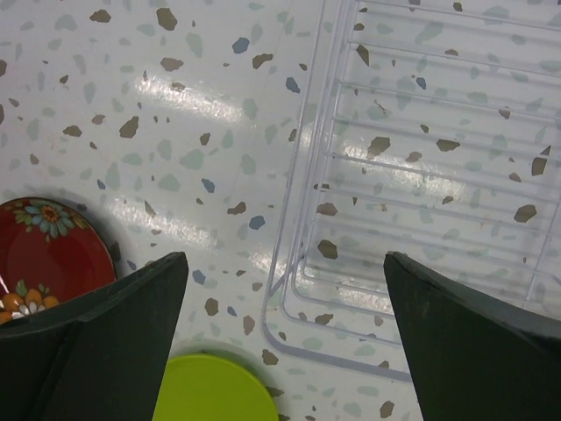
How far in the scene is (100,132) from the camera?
1.069 ft

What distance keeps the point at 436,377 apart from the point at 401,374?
0.892 ft

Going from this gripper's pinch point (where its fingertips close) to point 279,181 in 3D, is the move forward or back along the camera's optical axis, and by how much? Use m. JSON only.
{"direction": "forward", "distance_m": 0.167}

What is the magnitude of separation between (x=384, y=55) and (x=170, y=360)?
0.349 meters

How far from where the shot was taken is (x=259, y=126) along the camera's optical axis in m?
0.309

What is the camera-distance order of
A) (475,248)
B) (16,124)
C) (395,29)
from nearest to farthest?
1. (395,29)
2. (475,248)
3. (16,124)

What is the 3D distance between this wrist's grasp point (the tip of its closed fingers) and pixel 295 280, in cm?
18.7

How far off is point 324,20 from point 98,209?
27.5cm

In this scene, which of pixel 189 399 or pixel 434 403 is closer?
pixel 434 403

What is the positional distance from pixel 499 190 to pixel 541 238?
0.057m

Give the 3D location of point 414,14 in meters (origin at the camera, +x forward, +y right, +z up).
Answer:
(0.280, 0.104, 0.165)

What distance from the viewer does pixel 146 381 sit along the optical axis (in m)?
0.107

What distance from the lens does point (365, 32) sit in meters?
0.286

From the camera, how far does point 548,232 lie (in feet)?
0.977

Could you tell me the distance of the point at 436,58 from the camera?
0.284 m

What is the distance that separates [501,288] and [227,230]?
0.849 feet

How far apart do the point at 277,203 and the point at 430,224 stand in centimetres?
14.0

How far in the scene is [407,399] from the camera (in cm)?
34.0

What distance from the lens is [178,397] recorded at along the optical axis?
1.190ft

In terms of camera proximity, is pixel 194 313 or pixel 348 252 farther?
pixel 194 313

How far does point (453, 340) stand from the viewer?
0.088 metres

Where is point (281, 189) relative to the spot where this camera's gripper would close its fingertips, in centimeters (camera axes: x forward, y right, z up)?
(16.8, -0.4, 4.2)

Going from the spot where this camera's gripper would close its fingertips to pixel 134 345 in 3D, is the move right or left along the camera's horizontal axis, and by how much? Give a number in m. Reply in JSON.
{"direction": "left", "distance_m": 0.043}

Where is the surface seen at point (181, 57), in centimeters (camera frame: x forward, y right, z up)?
(30.6, -9.5, 14.1)

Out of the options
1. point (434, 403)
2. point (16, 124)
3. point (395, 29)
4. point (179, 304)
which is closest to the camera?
point (434, 403)

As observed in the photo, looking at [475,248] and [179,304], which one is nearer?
[179,304]

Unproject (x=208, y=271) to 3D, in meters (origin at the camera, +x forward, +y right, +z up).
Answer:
(0.339, -0.078, -0.055)
